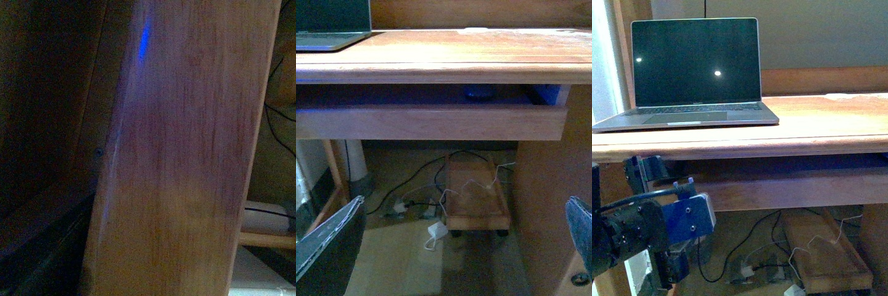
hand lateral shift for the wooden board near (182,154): Left: 9 millimeters.
